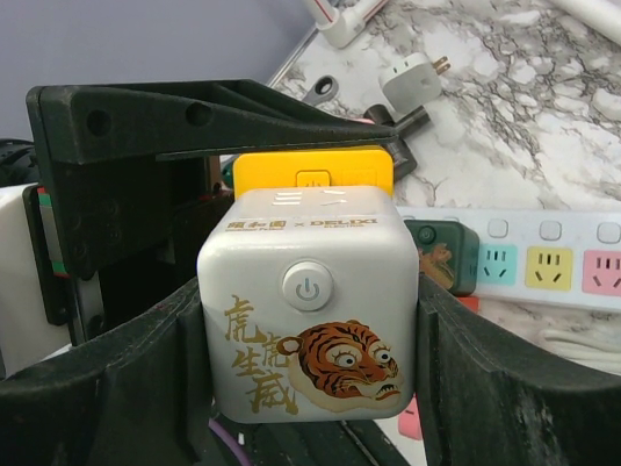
Between the point at (372,399) and the point at (57,314), the one closer to the camera is the point at (372,399).
Seen from the camera, the point at (475,188) lies at a depth of 445 mm.
The segment joining the point at (425,411) and the point at (475,188) has a length of 362 mm.
The point at (146,129) is at a depth of 148 mm.
Comparing the point at (548,223) with the point at (425,411), the nearer to the camera is the point at (425,411).
